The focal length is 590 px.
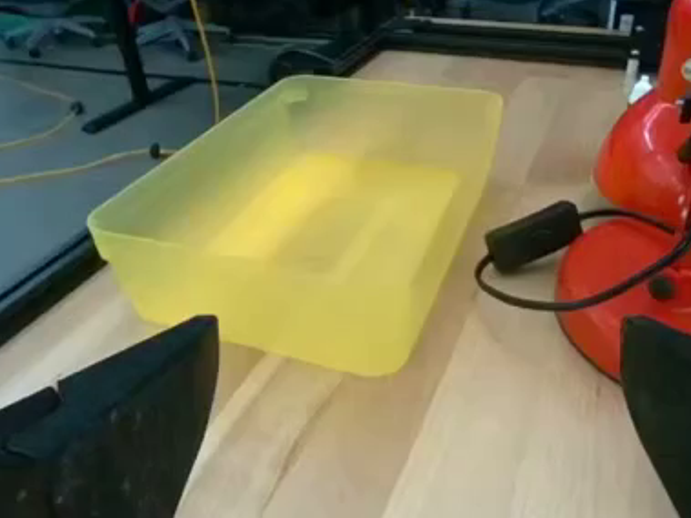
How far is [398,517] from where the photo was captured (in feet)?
0.785

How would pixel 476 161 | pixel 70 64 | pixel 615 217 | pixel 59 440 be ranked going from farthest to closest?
pixel 70 64 → pixel 476 161 → pixel 615 217 → pixel 59 440

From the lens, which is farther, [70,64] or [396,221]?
[70,64]

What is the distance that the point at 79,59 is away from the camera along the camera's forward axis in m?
3.523

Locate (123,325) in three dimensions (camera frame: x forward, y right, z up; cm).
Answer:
(35.0, -12.9, -3.8)

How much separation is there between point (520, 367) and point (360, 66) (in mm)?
527

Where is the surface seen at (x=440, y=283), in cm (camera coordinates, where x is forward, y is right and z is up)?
(35.8, 5.8, -1.5)

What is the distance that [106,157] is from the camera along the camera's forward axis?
7.982 ft

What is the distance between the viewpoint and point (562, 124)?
0.548 metres

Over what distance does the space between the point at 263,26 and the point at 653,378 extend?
377.1 cm

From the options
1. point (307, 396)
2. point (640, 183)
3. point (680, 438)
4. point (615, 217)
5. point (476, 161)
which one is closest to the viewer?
point (680, 438)

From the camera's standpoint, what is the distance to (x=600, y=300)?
0.930 ft

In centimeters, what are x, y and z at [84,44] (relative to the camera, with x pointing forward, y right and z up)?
(376.5, -165.5, 136.6)

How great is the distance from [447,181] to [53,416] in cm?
42.2

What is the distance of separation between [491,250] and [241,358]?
0.160 metres

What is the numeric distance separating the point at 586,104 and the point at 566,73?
3.94 inches

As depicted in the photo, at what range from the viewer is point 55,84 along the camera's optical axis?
318.1 cm

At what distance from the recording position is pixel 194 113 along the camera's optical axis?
2.804 metres

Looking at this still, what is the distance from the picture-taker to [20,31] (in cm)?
362.5

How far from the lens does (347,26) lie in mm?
3170

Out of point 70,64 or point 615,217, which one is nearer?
point 615,217

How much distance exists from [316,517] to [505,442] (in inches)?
3.52

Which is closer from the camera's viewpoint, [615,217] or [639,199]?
[639,199]
